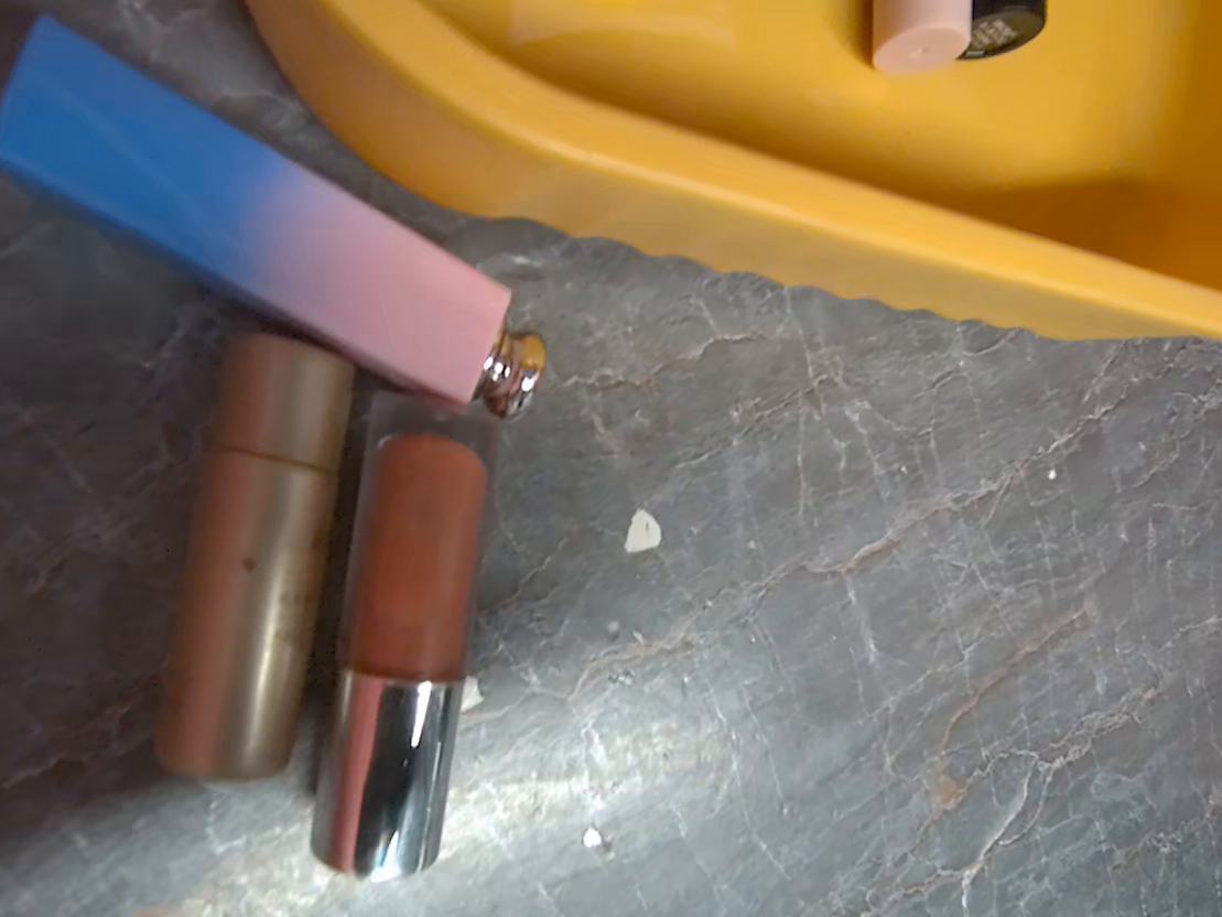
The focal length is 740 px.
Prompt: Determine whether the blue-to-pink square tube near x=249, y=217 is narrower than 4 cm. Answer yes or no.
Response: yes

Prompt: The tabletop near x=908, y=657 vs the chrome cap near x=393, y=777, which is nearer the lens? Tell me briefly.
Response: The chrome cap is closest.

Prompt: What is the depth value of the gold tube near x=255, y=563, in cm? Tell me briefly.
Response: That's 11.4 cm.

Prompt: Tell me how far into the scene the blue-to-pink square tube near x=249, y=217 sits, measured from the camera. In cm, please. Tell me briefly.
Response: Looks like 10.7 cm.

